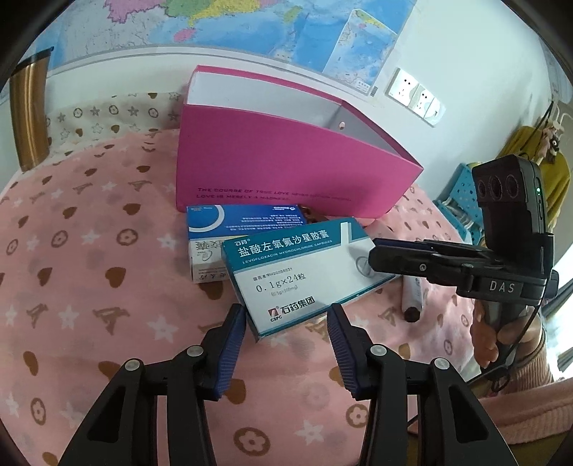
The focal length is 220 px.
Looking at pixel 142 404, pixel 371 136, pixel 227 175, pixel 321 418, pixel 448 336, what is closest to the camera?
pixel 142 404

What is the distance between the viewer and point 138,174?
0.20 m

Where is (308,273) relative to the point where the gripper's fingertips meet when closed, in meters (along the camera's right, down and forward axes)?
(0.013, -0.022, 0.006)

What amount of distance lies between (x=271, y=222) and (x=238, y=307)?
0.09 metres

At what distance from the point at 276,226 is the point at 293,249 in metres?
0.05

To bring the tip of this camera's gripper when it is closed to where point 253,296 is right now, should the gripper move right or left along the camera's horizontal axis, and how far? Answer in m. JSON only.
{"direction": "left", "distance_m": 0.018}

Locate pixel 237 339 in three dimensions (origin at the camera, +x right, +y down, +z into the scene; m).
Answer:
(-0.024, 0.042, 0.099)

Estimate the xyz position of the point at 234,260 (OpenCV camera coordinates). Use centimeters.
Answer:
(-3.2, 0.5, 12.8)

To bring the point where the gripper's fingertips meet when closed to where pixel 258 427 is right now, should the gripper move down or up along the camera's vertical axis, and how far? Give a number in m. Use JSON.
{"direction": "down", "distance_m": 0.074}

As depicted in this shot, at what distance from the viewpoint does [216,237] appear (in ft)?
0.52

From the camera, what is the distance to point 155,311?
5.05 inches

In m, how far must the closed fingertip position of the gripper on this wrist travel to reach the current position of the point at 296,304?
0.01

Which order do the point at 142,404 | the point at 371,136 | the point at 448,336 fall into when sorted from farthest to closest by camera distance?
the point at 371,136
the point at 448,336
the point at 142,404

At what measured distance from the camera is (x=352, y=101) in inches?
15.77

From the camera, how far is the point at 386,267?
0.14 m

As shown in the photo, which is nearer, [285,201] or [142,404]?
[142,404]

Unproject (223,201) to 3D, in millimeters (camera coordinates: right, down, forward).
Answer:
(-61, -48, 201)

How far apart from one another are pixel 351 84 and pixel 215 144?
0.40 m

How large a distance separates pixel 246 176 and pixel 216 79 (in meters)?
0.24

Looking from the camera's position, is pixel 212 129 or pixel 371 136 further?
pixel 371 136

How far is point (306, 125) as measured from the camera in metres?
0.16

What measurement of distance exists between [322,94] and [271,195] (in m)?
0.29

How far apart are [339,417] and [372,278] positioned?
4.14 inches

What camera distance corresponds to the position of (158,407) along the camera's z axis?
0.09m

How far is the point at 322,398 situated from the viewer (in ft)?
0.42

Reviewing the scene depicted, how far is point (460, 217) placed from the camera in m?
0.74

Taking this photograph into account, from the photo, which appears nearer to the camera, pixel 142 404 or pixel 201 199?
pixel 142 404
